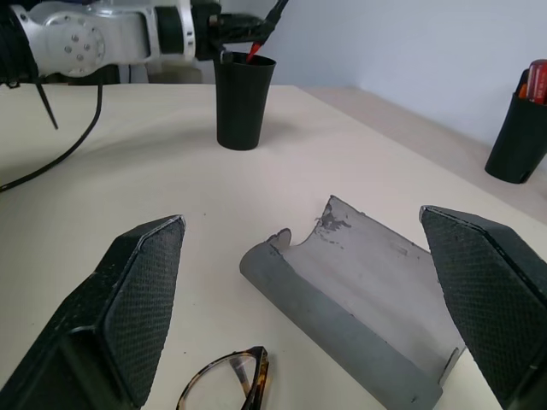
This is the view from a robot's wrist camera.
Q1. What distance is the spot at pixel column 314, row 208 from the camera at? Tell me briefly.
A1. The depth of the spot at pixel column 314, row 208 is 0.360 metres.

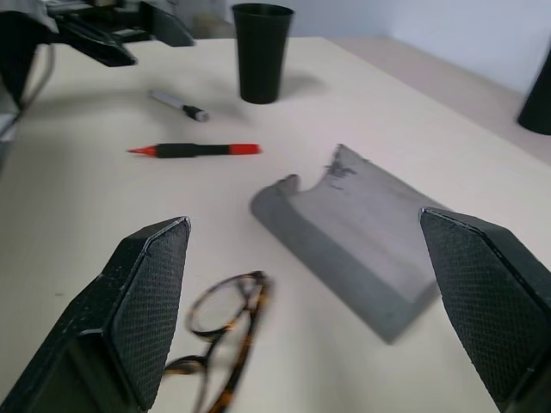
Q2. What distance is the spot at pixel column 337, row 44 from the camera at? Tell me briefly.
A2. The depth of the spot at pixel column 337, row 44 is 0.776 metres.

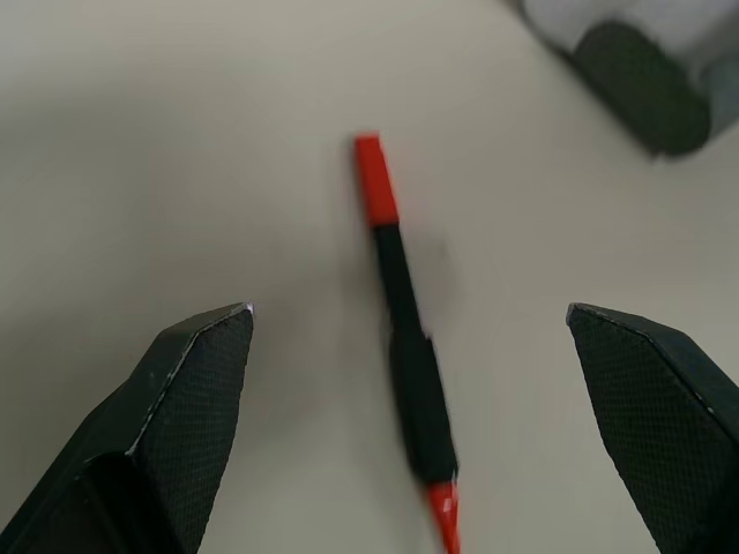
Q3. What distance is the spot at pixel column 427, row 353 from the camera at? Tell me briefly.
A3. The depth of the spot at pixel column 427, row 353 is 0.136 metres.

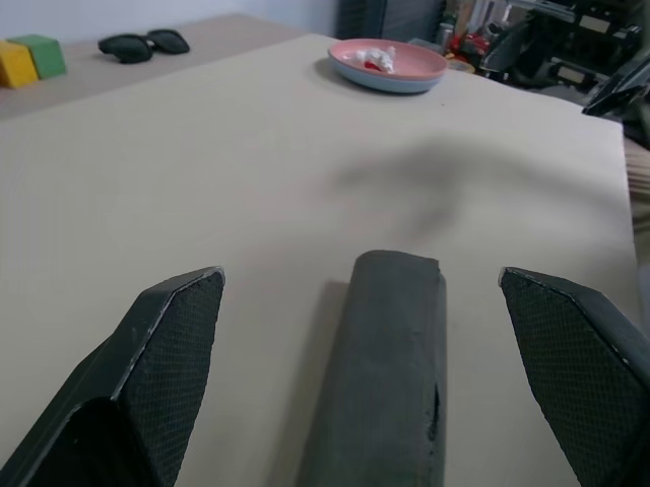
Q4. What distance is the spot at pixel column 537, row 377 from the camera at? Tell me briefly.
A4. The depth of the spot at pixel column 537, row 377 is 0.084 metres.

